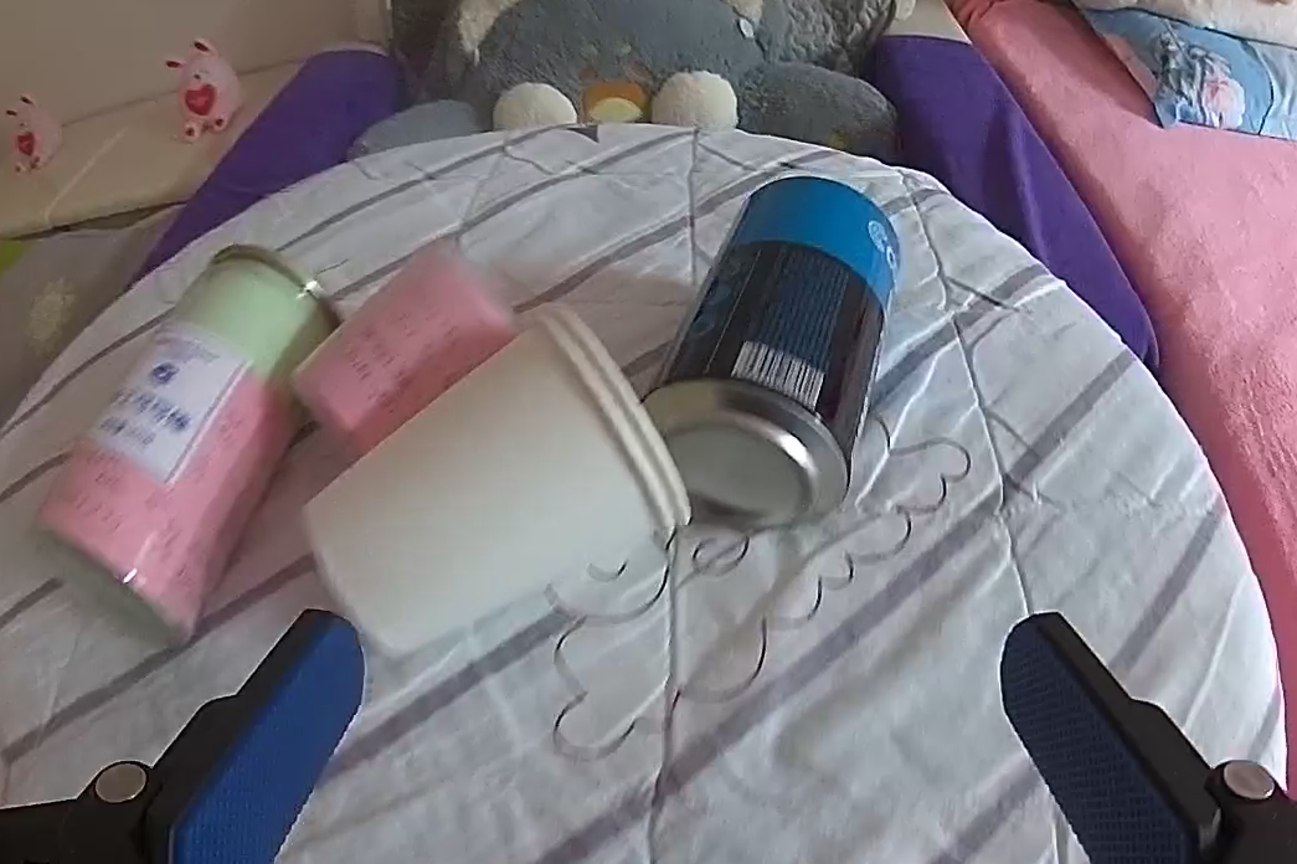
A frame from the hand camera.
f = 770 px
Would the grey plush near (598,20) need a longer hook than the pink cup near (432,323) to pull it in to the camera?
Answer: yes
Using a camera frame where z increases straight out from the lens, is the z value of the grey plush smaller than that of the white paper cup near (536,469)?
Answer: no
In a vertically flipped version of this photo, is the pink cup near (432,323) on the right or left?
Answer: left
